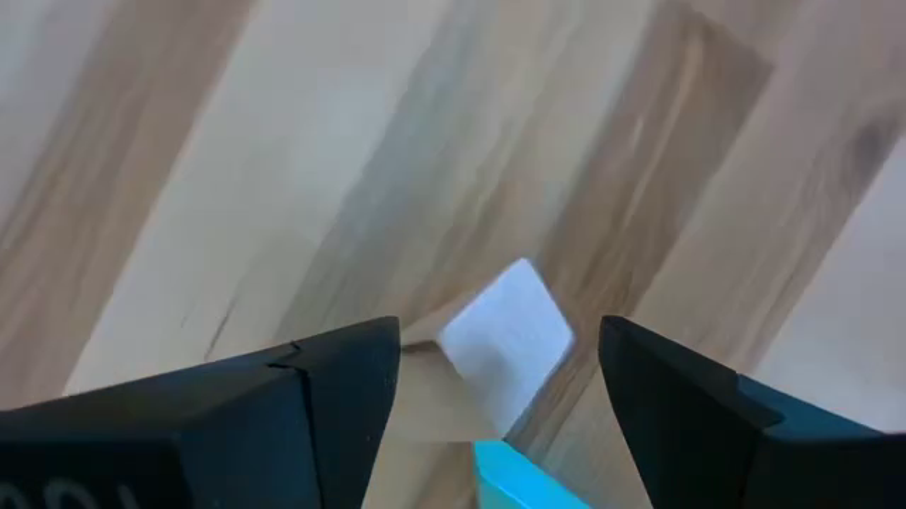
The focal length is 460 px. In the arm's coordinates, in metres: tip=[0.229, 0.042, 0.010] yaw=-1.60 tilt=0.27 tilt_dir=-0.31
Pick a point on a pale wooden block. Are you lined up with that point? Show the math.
Pale wooden block: pixel (506, 337)
Going straight down, the gripper lands at: (498, 336)
Offset right in the image: about 0.002 m
Offset up in the image: about 0.000 m
Image right, in the arm's axes = (cos(yaw), sin(yaw)) = (cos(-1.60), sin(-1.60)) = (-0.029, -1.000)
Image up, in the arm's axes = (-sin(yaw), cos(yaw)) = (1.000, -0.029)
Move = offset right * image right + offset up * image up = 0.002 * (-0.029, -1.000) + 0.000 * (1.000, -0.029) = (0.000, -0.002) m
Target = tip + move = (0.229, 0.042) + (0.000, -0.002) = (0.229, 0.040) m
Length of the move = sqrt(0.000^2 + (-0.002)^2) = 0.002 m
Lined up (within 0.02 m)? 0.002 < 0.02, so yes
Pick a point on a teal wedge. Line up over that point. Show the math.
Teal wedge: pixel (527, 478)
Going straight down, the gripper lands at: (498, 336)
Offset right in the image: about 0.009 m
Offset up in the image: about -0.042 m
Image right, in the arm's axes = (cos(yaw), sin(yaw)) = (cos(-1.60), sin(-1.60)) = (-0.029, -1.000)
Image up, in the arm's axes = (-sin(yaw), cos(yaw)) = (1.000, -0.029)
Move = offset right * image right + offset up * image up = 0.009 * (-0.029, -1.000) + (-0.042) * (1.000, -0.029) = (-0.042, -0.008) m
Target = tip + move = (0.229, 0.042) + (-0.042, -0.008) = (0.187, 0.034) m
Length of the move = sqrt((-0.042)^2 + (-0.008)^2) = 0.043 m
Lined up to begin with (within 0.02 m)? 0.043 >= 0.02, so no
